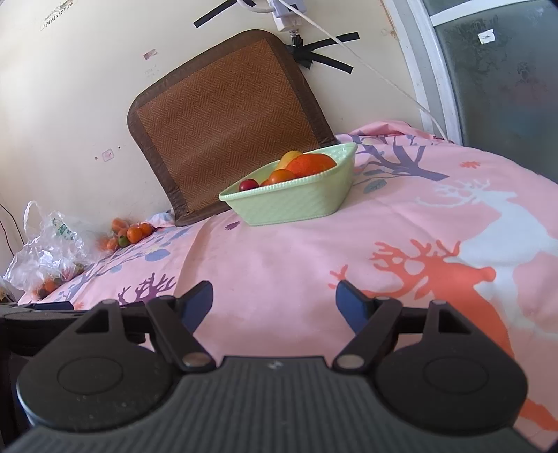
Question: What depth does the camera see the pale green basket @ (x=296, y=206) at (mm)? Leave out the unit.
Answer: 294

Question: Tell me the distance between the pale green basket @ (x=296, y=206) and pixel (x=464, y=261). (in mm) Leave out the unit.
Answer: 189

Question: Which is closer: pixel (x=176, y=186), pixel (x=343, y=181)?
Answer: pixel (x=343, y=181)

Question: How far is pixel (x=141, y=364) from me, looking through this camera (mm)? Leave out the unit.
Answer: 51

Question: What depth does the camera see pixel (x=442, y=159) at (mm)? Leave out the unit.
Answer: 318

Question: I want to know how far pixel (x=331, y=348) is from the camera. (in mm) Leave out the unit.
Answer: 137

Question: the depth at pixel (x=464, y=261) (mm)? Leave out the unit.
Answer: 148

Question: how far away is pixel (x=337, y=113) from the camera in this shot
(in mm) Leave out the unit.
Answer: 525

